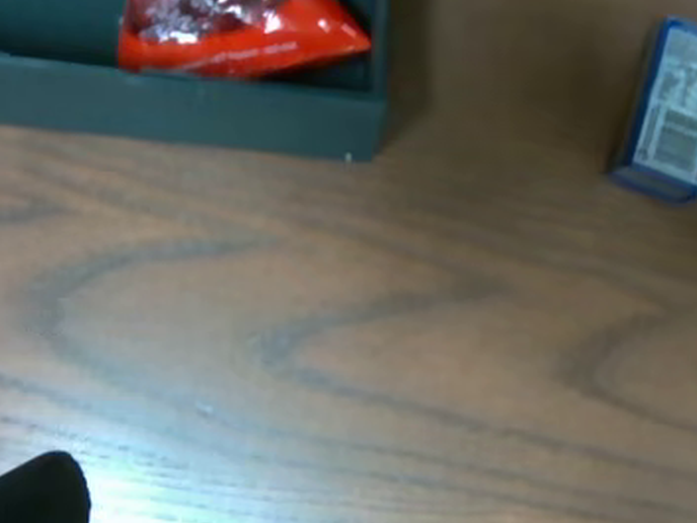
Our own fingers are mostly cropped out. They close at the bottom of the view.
Determine the axial distance between the fingertips and the small blue box located at x=664, y=156.
[A] 345 mm
[B] 567 mm
[C] 210 mm
Answer: C
For alignment with the small blue box located at x=664, y=156, is a left correction of the hand required?
[A] Yes
[B] No
Answer: B
